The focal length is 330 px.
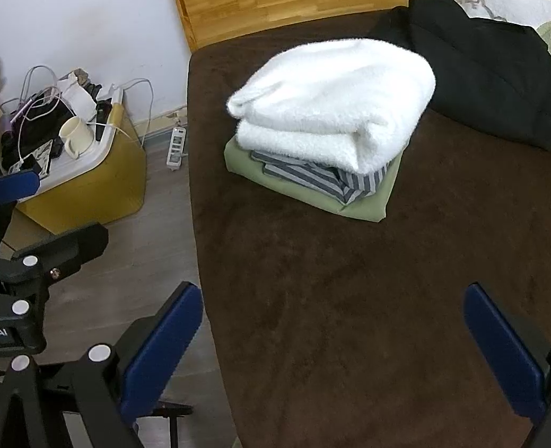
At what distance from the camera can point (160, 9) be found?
0.858 meters

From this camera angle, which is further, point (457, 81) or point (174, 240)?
point (174, 240)

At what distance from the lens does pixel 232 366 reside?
1.424 feet

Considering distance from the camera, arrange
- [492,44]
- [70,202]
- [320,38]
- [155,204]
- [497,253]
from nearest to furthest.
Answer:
[497,253]
[492,44]
[320,38]
[70,202]
[155,204]

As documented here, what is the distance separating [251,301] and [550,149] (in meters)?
0.680

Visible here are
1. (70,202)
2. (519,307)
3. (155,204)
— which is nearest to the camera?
(519,307)

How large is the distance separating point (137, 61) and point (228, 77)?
0.506 m

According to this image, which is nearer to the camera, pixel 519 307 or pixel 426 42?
pixel 519 307

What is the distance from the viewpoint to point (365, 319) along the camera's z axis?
17.28 inches

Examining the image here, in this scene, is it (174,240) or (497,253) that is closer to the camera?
(497,253)

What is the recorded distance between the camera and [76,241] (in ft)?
0.413

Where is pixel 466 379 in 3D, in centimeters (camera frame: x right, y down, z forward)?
(25.4, 22.9, 36.2)

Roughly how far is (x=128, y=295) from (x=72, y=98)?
2.222ft

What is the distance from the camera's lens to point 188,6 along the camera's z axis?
758 mm

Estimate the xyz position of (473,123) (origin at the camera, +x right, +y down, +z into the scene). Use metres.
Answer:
(0.413, -0.208, 0.569)

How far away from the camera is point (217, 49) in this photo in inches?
33.07

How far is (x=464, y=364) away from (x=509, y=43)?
68.7 centimetres

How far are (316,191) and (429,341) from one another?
0.957ft

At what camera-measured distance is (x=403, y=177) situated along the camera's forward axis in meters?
0.549

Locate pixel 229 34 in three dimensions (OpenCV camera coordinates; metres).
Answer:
(-0.160, -0.558, 0.858)

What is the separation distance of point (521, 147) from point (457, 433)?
1.880ft

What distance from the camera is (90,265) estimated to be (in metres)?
1.069

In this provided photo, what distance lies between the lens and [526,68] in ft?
1.636
